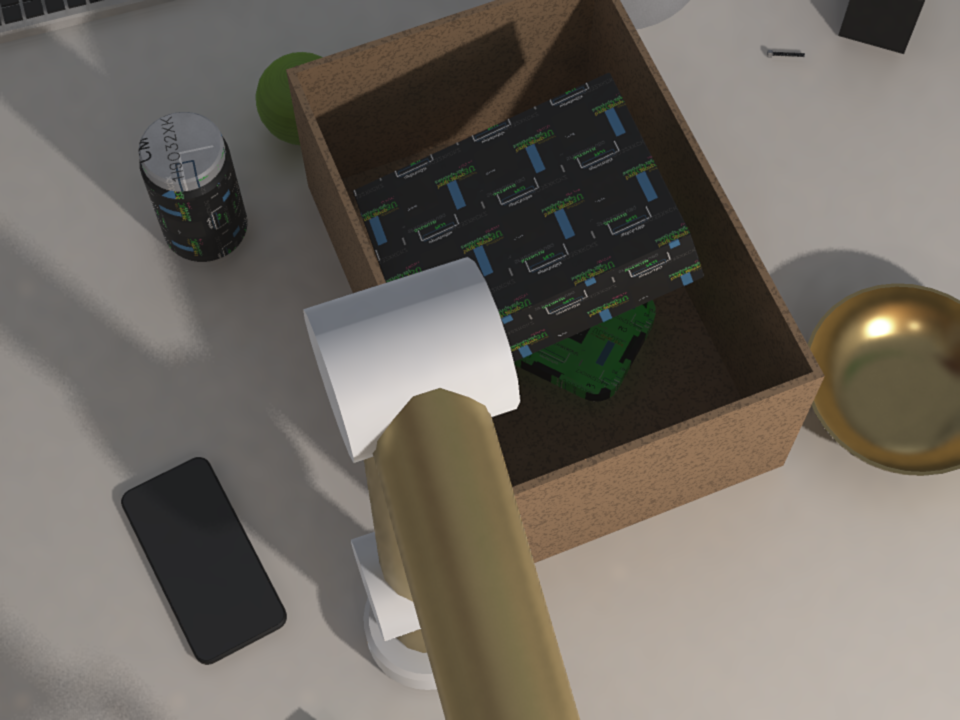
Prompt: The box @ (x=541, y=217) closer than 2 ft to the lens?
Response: no

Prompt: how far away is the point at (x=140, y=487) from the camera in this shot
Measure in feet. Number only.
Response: 4.1

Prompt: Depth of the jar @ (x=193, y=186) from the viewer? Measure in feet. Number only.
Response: 4.1

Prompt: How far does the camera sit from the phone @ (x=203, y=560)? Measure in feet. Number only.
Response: 4.0

